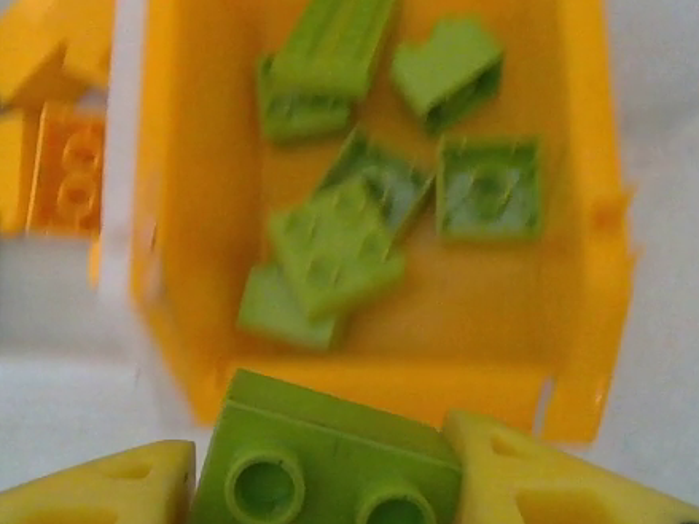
(1) Guess how far the light green lego @ (327,486) is from the lens. Measure in cm. Tell me briefly.
Solution: Its depth is about 7.7 cm.
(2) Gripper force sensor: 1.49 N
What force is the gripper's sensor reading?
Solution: 1.49 N
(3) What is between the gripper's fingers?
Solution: A green toy brick
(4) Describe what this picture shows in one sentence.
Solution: A gripper with yellow fingers holds a green toy brick near an orange-yellow bin that has more green bricks inside.
(5) The orange-yellow bin @ (193,80) and the light green lego @ (327,486): distance in cm? Tell me briefly.
Solution: Around 13.6 cm, point to point.
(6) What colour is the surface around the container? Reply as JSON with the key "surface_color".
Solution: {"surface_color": "white"}
(7) Estimate the camera's range to the orange-yellow bin @ (193,80). Measure in cm. Tell me briefly.
Solution: Somewhere near 17.7 cm.
